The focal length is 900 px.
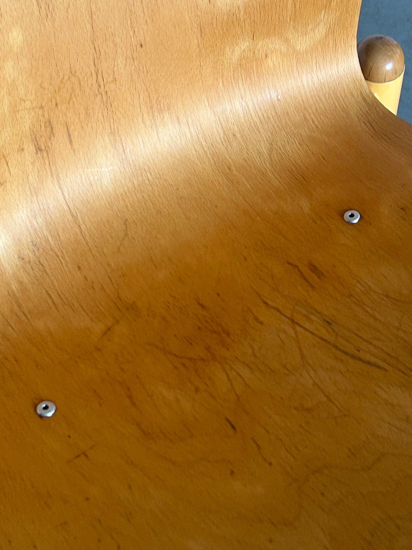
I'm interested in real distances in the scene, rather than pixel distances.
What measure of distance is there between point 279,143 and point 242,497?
1.15 ft

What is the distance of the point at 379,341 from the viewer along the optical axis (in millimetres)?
626

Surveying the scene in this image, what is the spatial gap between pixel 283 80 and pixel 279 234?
0.16m

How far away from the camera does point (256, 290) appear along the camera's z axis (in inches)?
26.4

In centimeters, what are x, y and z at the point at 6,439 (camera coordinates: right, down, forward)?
(-12, 10, 56)

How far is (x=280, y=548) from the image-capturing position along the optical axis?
504 millimetres

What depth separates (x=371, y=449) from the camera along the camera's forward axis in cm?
56

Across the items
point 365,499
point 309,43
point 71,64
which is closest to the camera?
point 365,499

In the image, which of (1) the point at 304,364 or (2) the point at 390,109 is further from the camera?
(2) the point at 390,109

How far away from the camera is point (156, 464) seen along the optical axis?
0.55 metres

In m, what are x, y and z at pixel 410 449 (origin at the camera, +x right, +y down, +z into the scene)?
(0.13, 0.11, 0.55)

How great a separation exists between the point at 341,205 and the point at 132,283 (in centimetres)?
19

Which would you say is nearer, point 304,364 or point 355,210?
point 304,364

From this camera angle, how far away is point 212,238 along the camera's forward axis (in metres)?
0.71

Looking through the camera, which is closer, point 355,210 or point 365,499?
point 365,499

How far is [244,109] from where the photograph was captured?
0.78 m

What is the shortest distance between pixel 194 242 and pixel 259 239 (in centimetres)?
5

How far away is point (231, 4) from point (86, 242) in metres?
0.22

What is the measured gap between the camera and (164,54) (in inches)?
27.8

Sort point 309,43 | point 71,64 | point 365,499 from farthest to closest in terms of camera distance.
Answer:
1. point 309,43
2. point 71,64
3. point 365,499

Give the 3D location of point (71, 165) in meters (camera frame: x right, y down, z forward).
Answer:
(-0.10, -0.08, 0.69)

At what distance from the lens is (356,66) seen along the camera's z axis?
83 cm

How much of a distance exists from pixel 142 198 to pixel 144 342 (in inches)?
5.5
